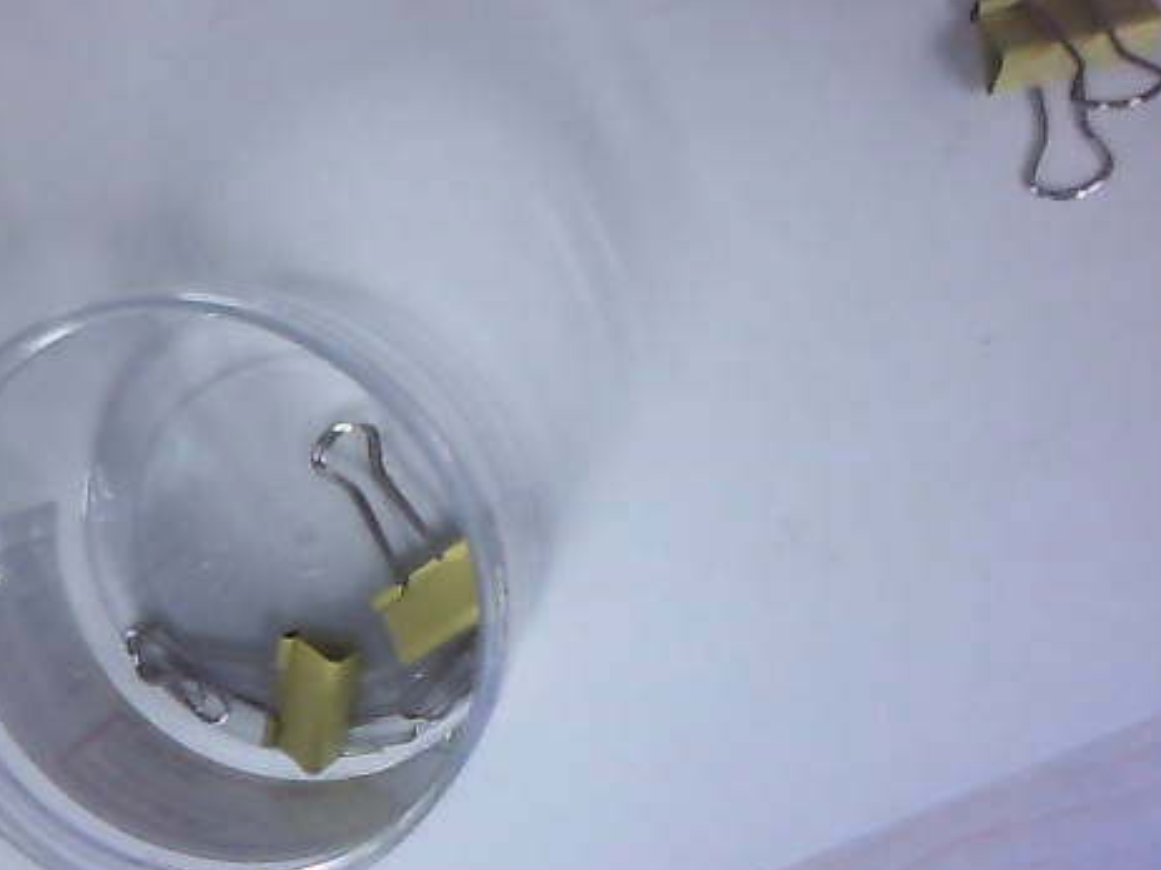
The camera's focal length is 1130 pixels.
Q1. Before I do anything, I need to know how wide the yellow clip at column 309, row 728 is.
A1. 1.6cm.

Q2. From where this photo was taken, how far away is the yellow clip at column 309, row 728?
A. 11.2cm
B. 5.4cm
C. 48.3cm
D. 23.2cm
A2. D.

